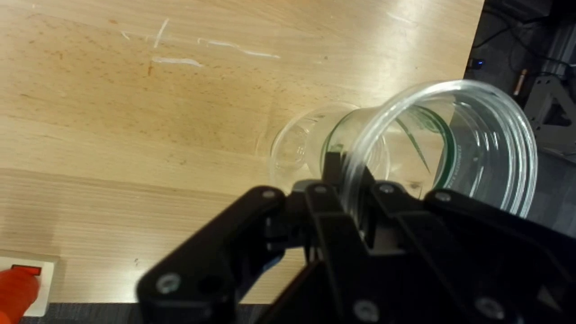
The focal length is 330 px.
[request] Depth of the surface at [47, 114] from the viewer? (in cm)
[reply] Close to 27.5 centimetres.
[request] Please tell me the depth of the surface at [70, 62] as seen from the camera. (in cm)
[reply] Roughly 27.2 centimetres from the viewpoint.
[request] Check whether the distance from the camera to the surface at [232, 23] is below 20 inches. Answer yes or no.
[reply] yes
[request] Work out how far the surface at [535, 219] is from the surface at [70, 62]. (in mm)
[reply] Roughly 2202 millimetres in a straight line.
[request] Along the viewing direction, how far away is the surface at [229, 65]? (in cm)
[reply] I'd estimate 30.9 centimetres.
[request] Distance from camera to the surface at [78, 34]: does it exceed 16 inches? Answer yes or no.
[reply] no
